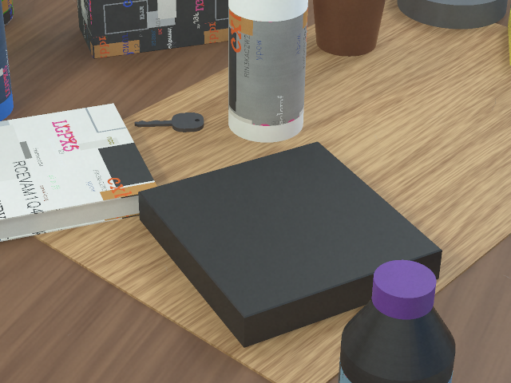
| Euclidean distance the bottle @ (398, 331) to the box @ (281, 239) | 8.5 inches |
| depth reading for the spot at (119, 288) | 30.1 inches |
| the box @ (281, 239) camera range | 30.2 inches |
| the key @ (178, 122) → the spot at (19, 225) length | 7.2 inches |
| depth reading for the bottle @ (398, 331) | 22.1 inches |
| the key @ (178, 122) camera depth | 36.8 inches |
| camera range to the spot at (203, 152) | 35.6 inches |
